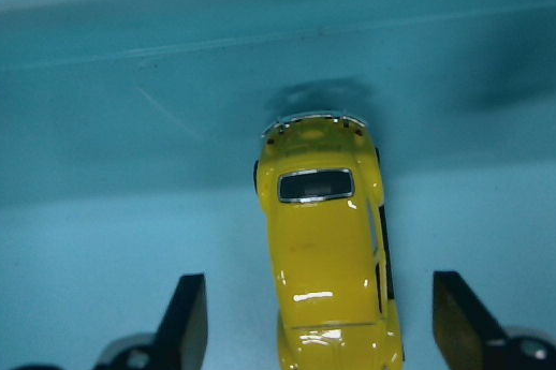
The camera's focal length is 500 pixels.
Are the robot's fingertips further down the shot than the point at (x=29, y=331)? No
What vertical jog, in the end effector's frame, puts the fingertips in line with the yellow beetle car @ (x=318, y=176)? Up by 1.4 inches
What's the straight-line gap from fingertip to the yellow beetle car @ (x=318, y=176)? Around 1.5 inches
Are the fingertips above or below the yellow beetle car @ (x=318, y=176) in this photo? Below
